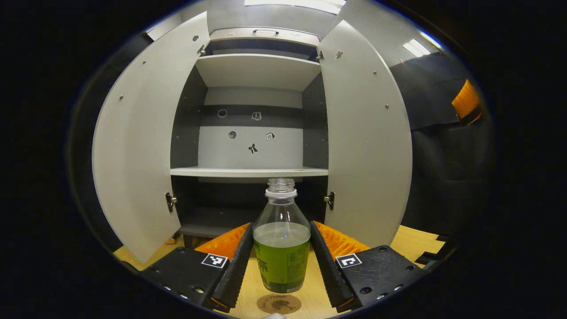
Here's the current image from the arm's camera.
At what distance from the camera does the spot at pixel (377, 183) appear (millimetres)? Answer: 232
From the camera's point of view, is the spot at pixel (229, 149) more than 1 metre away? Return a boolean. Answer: false
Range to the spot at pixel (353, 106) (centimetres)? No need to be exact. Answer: 29
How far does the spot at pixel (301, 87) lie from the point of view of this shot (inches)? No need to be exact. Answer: 24
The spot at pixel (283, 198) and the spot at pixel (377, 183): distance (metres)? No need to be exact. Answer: 0.21
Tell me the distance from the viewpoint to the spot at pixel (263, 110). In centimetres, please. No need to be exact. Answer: 60
